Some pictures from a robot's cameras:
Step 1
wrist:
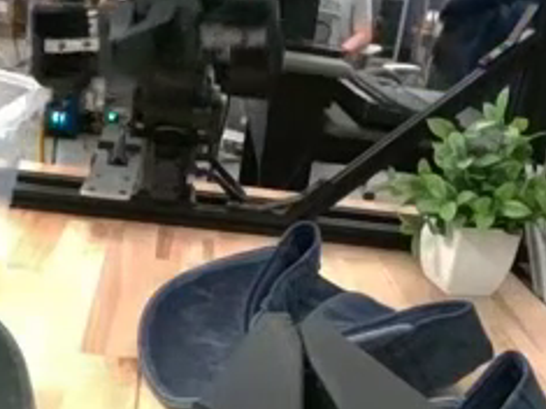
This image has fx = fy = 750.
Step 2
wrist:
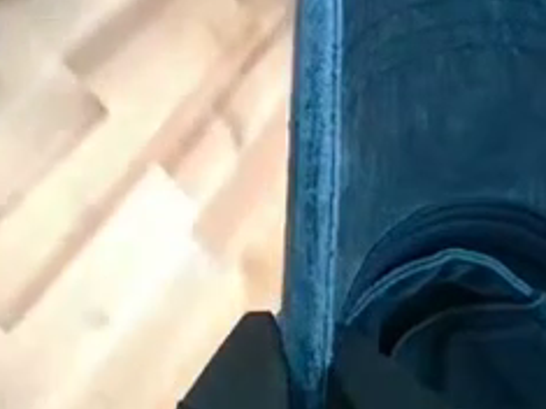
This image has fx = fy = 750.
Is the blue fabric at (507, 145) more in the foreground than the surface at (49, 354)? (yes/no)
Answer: yes
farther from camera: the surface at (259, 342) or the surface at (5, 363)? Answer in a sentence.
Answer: Depth comparison of the surface at (259, 342) and the surface at (5, 363): the farther is the surface at (5, 363).
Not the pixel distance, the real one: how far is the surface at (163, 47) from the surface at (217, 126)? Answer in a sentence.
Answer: The distance of the surface at (163, 47) from the surface at (217, 126) is about 6.6 centimeters.
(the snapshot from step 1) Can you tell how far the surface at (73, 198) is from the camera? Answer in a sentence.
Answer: Seen from the camera, the surface at (73, 198) lies at a depth of 72.4 centimeters.
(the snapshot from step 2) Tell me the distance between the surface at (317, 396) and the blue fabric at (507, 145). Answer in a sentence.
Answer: A string stretched from the surface at (317, 396) to the blue fabric at (507, 145) would measure 11.2 centimeters.
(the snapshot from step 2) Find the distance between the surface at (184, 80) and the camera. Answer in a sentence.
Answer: The distance from the camera to the surface at (184, 80) is 52.7 centimeters.
